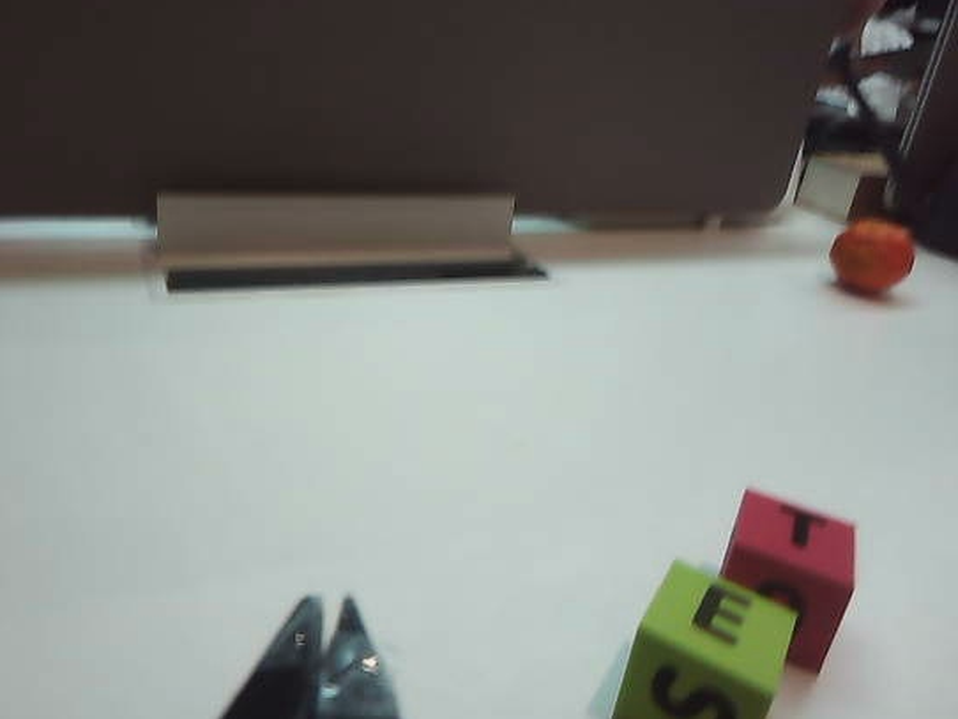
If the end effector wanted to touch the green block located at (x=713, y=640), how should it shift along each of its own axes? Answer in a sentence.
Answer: Reaching the green block located at (x=713, y=640) means the fingers travel 12.4 centimeters to the right, 17.9 centimeters down and 14.3 centimeters forward.
